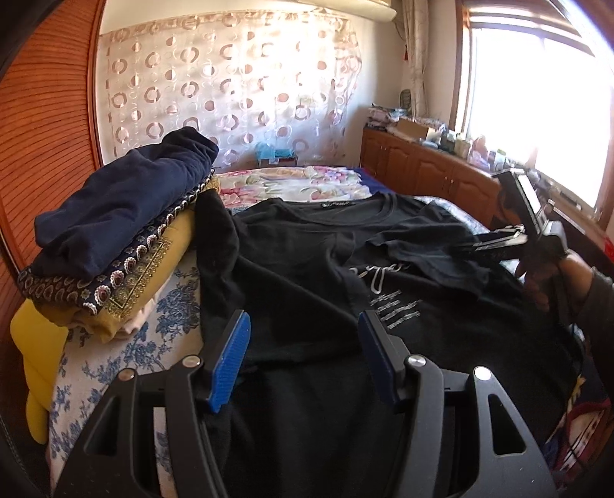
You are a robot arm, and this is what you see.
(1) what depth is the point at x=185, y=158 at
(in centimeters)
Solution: Roughly 25.0 centimeters from the viewpoint.
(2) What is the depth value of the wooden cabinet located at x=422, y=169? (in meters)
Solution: Approximately 1.480 meters.
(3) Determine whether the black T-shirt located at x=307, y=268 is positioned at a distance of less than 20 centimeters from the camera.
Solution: No.
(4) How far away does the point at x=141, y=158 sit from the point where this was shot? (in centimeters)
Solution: About 21.0 centimeters.
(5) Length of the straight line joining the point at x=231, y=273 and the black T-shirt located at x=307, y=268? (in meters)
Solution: 0.076 meters
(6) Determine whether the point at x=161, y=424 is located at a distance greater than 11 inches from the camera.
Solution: No.
